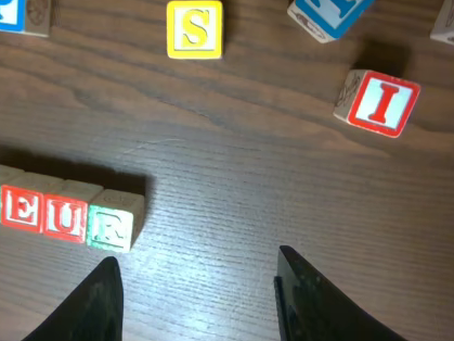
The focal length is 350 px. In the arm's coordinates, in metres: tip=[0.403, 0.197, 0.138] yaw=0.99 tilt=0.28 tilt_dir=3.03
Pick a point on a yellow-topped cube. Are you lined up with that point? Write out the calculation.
Yellow-topped cube: pixel (195, 15)
Where the gripper would land: (218, 166)
Gap right in the image ≈ -0.012 m
Gap up in the image ≈ 0.089 m
Image right, in the arm's axes = (cos(yaw), sin(yaw)) = (cos(0.99), sin(0.99)) = (0.549, 0.836)
Image up, in the arm's axes = (-sin(yaw), cos(yaw)) = (-0.836, 0.549)
Move = gap right × image right + gap up × image up = -0.012 × (0.549, 0.836) + 0.089 × (-0.836, 0.549) = (-0.081, 0.039) m
Target = tip + move = (0.403, 0.197) + (-0.081, 0.039) = (0.322, 0.236) m
Distance to move = √((-0.081)² + 0.039²) = 0.090 m
Lined up (within 0.02 m)? 0.090 ≥ 0.02, so no
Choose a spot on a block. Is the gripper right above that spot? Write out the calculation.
Block: pixel (378, 97)
Where the gripper would land: (218, 166)
Gap right in the image ≈ 0.085 m
Gap up in the image ≈ 0.047 m
Image right, in the arm's axes = (cos(yaw), sin(yaw)) = (cos(0.99), sin(0.99)) = (0.549, 0.836)
Image up, in the arm's axes = (-sin(yaw), cos(yaw)) = (-0.836, 0.549)
Move = gap right × image right + gap up × image up = 0.085 × (0.549, 0.836) + 0.047 × (-0.836, 0.549) = (0.007, 0.097) m
Target = tip + move = (0.403, 0.197) + (0.007, 0.097) = (0.410, 0.294) m
Distance to move = √(0.007² + 0.097²) = 0.097 m
Lined up (within 0.02 m)? 0.097 ≥ 0.02, so no
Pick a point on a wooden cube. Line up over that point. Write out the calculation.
Wooden cube: pixel (14, 1)
Where the gripper would land: (218, 166)
Gap right in the image ≈ -0.117 m
Gap up in the image ≈ 0.099 m
Image right, in the arm's axes = (cos(yaw), sin(yaw)) = (cos(0.99), sin(0.99)) = (0.549, 0.836)
Image up, in the arm's axes = (-sin(yaw), cos(yaw)) = (-0.836, 0.549)
Move = gap right × image right + gap up × image up = -0.117 × (0.549, 0.836) + 0.099 × (-0.836, 0.549) = (-0.147, -0.043) m
Target = tip + move = (0.403, 0.197) + (-0.147, -0.043) = (0.256, 0.154) m
Distance to move = √((-0.147)² + (-0.043)²) = 0.153 m
Lined up before moving (within 0.02 m)? 0.153 ≥ 0.02, so no
